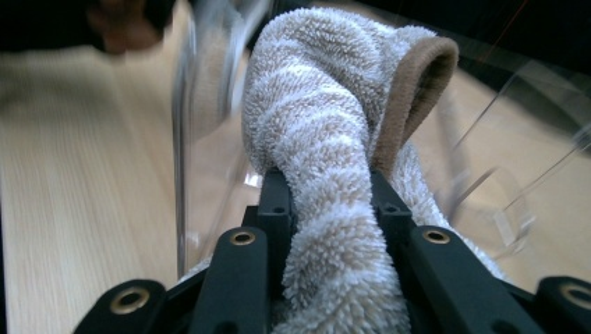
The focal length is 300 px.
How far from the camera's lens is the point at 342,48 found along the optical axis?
0.102 meters

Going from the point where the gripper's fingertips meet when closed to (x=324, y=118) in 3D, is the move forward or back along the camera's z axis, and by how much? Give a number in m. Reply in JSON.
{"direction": "back", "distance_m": 0.024}

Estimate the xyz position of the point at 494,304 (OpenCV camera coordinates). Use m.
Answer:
(0.033, 0.023, 0.049)

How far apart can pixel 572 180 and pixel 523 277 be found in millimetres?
208

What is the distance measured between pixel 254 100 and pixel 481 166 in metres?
0.314

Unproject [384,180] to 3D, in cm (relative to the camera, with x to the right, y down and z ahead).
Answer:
(2.7, 0.4, 9.1)

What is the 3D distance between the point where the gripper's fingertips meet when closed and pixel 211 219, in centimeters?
11.2

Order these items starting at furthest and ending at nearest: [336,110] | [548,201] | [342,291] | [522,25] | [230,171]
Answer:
[522,25] > [548,201] > [230,171] > [336,110] > [342,291]

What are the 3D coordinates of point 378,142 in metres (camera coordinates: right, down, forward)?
(0.028, -0.008, 0.101)

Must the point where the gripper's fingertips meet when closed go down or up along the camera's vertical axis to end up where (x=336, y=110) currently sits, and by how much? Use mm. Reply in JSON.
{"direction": "up", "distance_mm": 23}

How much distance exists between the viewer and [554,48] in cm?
139.6

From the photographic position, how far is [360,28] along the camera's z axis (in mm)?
103

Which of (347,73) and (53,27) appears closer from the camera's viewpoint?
(347,73)

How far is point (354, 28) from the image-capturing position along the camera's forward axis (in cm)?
10.2

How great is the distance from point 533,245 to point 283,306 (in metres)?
0.282

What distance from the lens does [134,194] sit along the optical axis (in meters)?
0.199

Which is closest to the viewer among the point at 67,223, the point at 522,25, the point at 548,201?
the point at 67,223

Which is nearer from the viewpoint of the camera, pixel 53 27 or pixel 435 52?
pixel 435 52

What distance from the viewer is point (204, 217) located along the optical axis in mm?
199

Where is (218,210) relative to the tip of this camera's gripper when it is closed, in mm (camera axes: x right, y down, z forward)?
(-61, 23, 93)

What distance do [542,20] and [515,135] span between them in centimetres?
151.8

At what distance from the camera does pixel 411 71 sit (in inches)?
3.79

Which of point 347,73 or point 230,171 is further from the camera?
point 230,171

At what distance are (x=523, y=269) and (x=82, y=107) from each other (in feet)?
1.227

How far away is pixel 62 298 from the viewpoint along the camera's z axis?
0.149m

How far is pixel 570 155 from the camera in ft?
1.317

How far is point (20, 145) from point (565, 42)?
1896 millimetres
